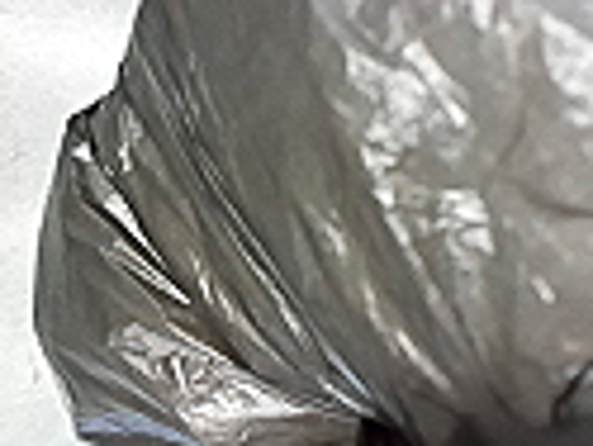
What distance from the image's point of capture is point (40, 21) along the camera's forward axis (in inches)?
27.04

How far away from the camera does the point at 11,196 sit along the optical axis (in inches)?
26.64

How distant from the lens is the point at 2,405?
0.673 m

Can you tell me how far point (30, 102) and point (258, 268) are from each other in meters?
0.691

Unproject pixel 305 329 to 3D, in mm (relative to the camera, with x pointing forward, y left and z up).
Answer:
(135, -3, -34)

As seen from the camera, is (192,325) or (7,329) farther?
(7,329)

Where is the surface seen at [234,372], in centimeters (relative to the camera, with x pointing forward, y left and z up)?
(15.0, 2.1, -5.1)

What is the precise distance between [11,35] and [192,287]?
2.349 ft

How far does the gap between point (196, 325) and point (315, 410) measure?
0.167 feet

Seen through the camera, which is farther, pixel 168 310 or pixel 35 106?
pixel 35 106

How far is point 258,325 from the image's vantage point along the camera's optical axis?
0.475 feet

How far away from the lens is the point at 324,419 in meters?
0.139

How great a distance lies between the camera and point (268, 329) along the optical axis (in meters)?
0.143

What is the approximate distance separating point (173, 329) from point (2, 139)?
0.665 m

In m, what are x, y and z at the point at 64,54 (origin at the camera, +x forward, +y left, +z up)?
(0.692, 0.354, 0.259)

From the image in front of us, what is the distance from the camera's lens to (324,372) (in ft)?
0.439

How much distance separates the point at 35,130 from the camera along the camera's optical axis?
2.241 ft

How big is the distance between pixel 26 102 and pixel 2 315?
32.0 centimetres

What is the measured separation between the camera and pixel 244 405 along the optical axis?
147 millimetres
